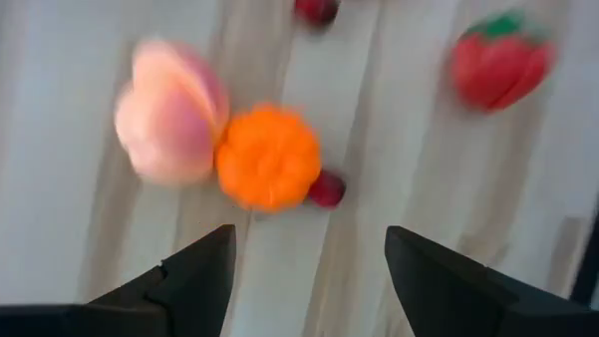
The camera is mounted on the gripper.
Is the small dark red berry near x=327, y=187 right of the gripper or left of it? Right.
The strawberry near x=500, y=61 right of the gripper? Yes.
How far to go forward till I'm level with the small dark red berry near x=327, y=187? 6.2 cm.
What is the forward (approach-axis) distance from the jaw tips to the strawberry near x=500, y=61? 7.4 cm.
